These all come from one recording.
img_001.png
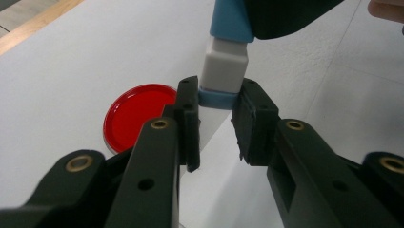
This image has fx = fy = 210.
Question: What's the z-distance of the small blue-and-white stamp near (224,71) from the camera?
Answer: Around 9.3 centimetres.

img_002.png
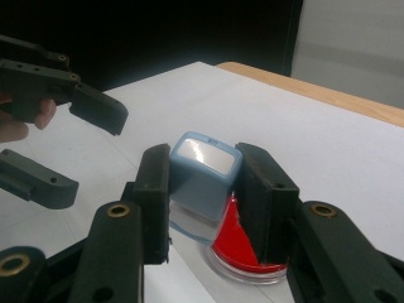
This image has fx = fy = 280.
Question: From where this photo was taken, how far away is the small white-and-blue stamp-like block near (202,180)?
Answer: Around 9.1 centimetres.

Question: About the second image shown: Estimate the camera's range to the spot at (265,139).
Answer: Around 35.6 centimetres.

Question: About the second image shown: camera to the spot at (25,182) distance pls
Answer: Around 12.7 centimetres.

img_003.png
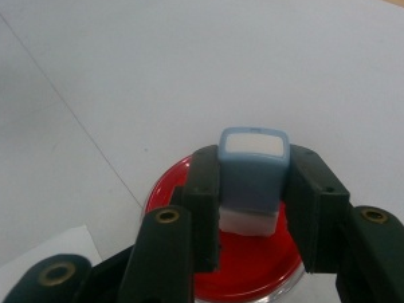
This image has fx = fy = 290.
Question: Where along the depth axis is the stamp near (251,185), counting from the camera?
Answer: Around 9.3 centimetres.

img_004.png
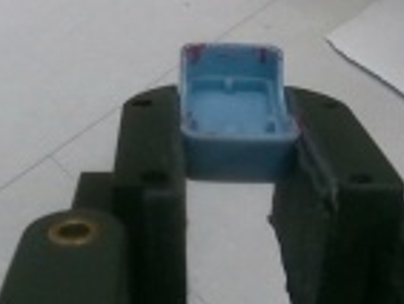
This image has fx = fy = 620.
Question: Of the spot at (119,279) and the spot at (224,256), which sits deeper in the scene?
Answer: The spot at (224,256).

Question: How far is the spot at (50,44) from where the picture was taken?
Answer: Around 22.9 centimetres.

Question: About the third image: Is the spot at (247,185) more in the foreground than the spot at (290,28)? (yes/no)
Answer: Yes.

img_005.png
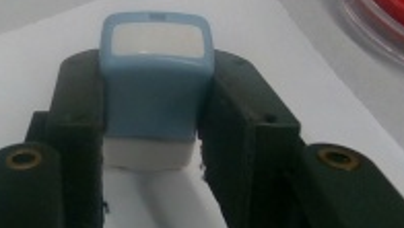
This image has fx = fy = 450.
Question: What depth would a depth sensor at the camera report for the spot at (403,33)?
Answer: Around 14.9 centimetres.

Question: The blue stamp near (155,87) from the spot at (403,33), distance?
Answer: Around 9.3 centimetres.

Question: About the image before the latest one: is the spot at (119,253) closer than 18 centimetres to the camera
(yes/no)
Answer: Yes.

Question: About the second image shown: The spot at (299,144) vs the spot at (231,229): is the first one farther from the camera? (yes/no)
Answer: Yes.

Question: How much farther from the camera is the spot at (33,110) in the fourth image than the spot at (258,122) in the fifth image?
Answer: 13.3 centimetres.

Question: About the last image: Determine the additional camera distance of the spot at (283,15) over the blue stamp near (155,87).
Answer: Around 7.0 centimetres.

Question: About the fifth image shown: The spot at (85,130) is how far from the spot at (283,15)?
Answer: Around 10.7 centimetres.

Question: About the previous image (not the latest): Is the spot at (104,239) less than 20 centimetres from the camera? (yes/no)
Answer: Yes.

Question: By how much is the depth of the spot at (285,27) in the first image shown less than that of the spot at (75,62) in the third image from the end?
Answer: 16.5 centimetres.

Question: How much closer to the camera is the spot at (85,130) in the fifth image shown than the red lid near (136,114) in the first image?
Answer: 11.9 centimetres.

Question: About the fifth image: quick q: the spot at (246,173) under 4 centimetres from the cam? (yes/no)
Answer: No.

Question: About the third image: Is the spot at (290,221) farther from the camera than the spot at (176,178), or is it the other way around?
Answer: The spot at (176,178).

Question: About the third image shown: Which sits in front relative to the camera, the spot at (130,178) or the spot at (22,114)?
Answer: The spot at (130,178).

